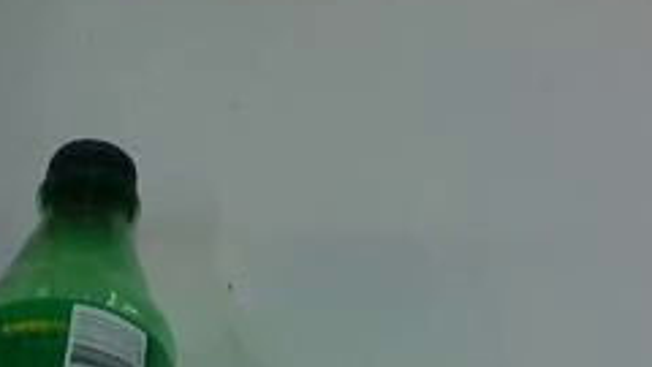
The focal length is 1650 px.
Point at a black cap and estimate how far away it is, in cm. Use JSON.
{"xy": [93, 175], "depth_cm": 50.6}
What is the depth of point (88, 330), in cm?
44.4
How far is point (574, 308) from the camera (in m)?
0.52
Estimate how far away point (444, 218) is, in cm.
54.6
